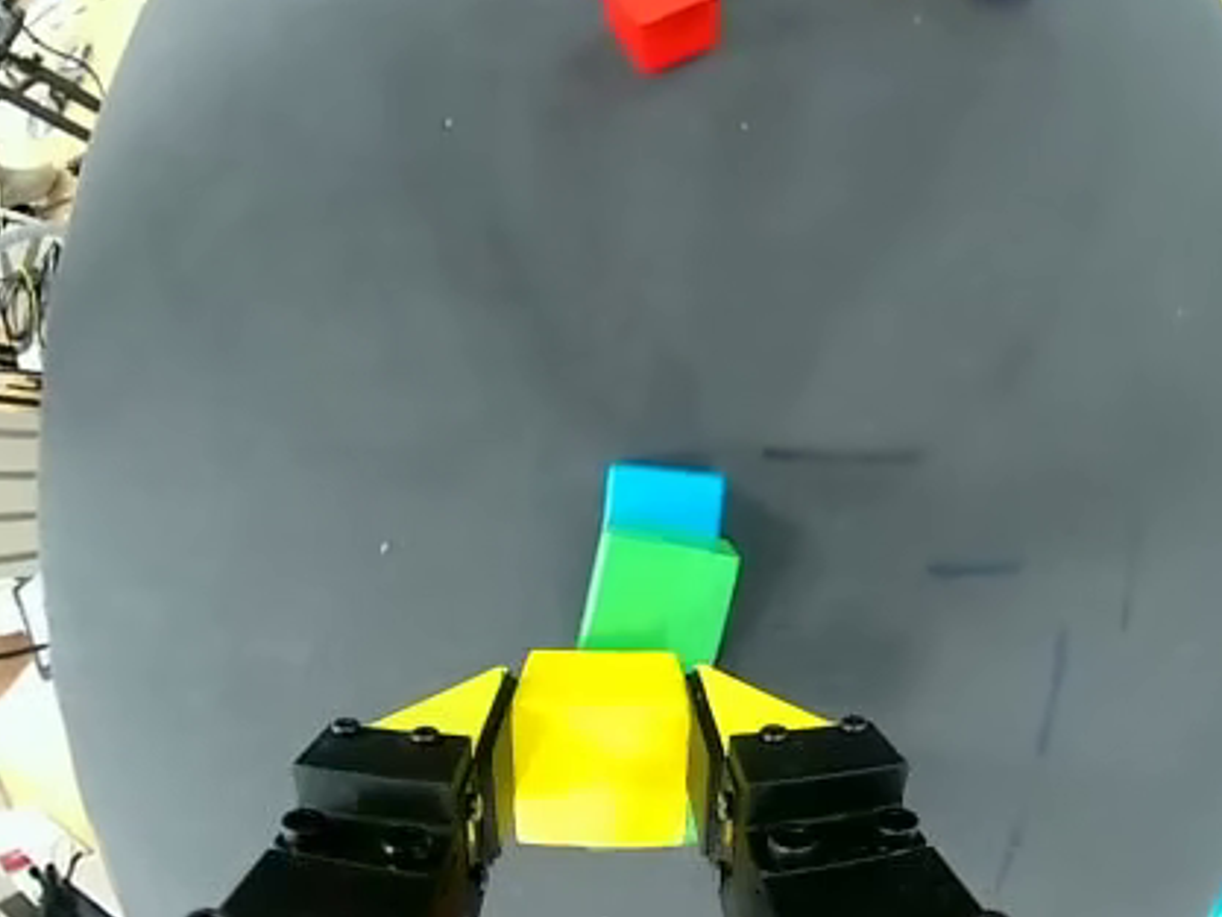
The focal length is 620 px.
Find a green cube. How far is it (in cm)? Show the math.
Location: (663, 593)
Opposite edges: (590, 582), (728, 609)
Size in pixels = sqrt((728 - 590)**2 + (609 - 582)**2) = 141 px
True size ~ 3.0 cm
Distance from the camera = focal length * true size / size in pixels = 620 * 3.0 / 141 = 13.2 cm
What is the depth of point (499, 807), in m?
0.084
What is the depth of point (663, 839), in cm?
9.8
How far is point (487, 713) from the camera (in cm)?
8.5
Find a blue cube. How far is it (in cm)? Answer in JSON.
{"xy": [663, 499], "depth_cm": 15.5}
